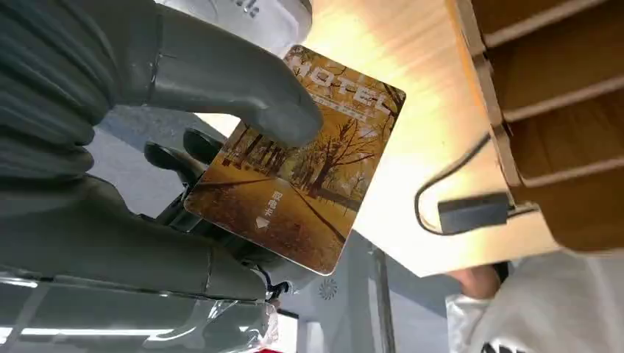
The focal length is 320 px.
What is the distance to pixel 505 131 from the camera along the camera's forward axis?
0.12 meters

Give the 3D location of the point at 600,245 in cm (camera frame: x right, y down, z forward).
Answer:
(11.2, 2.6, 12.3)

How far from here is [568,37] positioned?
111mm

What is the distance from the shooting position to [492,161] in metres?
0.30

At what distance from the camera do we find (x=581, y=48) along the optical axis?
0.11m

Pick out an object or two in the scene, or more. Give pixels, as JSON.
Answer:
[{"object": "card", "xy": [294, 157]}]

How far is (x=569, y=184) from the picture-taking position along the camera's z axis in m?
0.14

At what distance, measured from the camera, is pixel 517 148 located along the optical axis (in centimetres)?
12.7

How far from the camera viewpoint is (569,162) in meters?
0.12

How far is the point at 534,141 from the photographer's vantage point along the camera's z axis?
0.12 metres

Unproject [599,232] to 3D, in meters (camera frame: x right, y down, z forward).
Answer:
(0.113, 0.021, 0.125)
